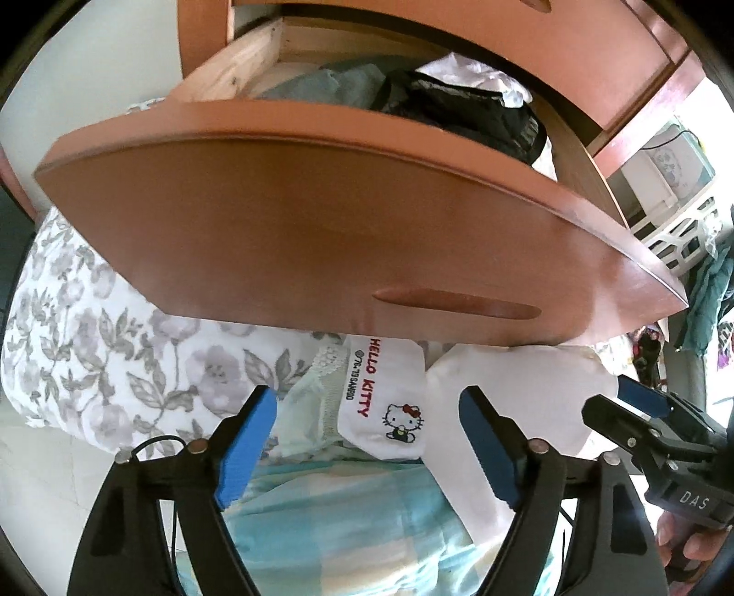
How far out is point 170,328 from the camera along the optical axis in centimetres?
27.1

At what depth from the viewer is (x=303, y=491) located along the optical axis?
0.181 meters

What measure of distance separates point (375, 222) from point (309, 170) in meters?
0.026

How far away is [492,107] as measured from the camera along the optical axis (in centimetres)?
16.3

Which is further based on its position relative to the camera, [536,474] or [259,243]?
[259,243]

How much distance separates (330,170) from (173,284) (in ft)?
0.359

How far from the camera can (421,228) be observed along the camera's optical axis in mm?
82

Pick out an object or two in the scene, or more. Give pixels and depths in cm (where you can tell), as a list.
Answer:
- white basket [679, 230]
- plain white soft garment [518, 394]
- floral bedsheet [91, 348]
- open wooden drawer [321, 220]: 8.0 cm
- pale blue checked cover [330, 513]: 15.8 cm

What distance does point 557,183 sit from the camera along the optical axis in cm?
7.0

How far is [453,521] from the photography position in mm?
152

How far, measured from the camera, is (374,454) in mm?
240

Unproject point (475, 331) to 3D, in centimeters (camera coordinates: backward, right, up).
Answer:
(-18.0, 7.4, -1.1)

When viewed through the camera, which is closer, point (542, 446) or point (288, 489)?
point (542, 446)

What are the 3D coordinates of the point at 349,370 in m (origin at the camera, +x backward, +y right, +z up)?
(-0.270, -0.016, -0.054)

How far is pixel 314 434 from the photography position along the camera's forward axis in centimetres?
27.3

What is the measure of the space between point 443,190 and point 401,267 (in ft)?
0.139

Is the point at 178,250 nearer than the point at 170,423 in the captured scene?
Yes

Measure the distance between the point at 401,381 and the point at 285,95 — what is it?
0.896ft
